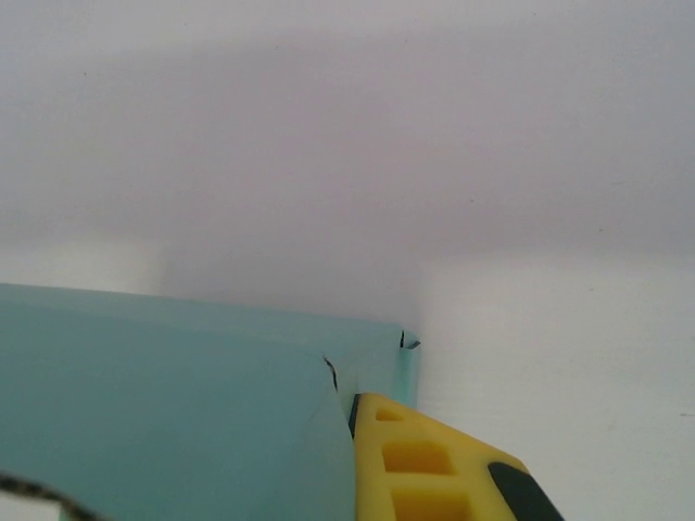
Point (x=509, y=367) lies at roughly 198 mm from the camera.
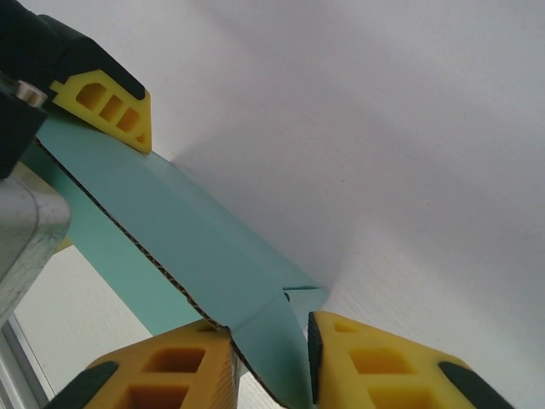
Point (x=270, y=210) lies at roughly 224 mm from the camera.
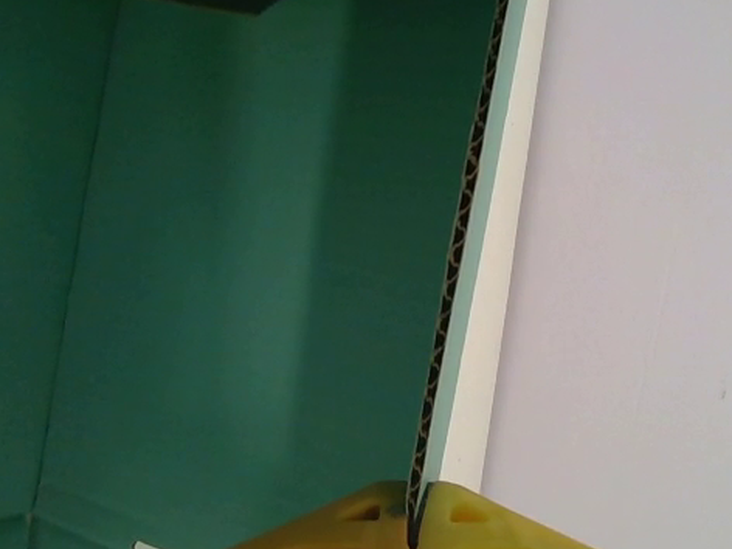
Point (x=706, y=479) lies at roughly 428 mm from the camera.
